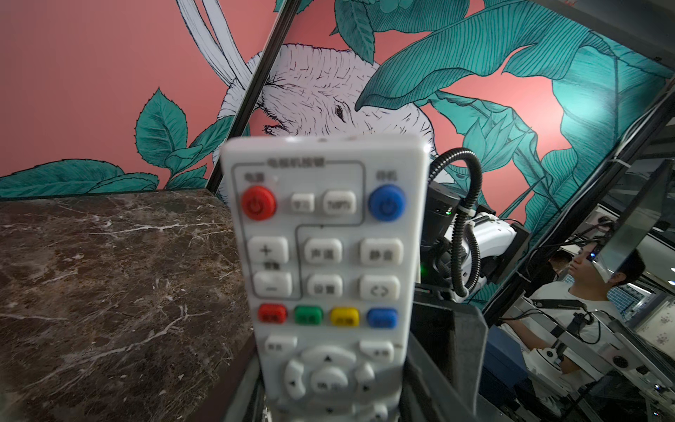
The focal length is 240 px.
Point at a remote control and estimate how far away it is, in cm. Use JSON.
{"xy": [327, 198], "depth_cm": 5.5}
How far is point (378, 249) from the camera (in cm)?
5.8
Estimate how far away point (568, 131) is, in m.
0.62
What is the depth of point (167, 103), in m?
0.64
